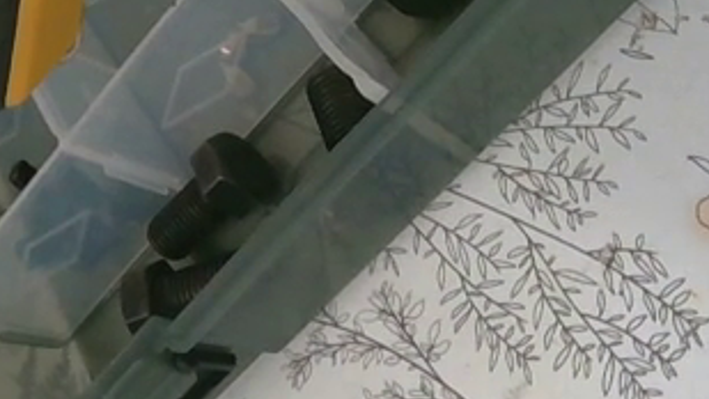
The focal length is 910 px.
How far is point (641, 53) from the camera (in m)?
0.213
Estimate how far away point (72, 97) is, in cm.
27.5
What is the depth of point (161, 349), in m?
0.225
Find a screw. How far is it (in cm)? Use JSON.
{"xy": [235, 180], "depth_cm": 25.3}
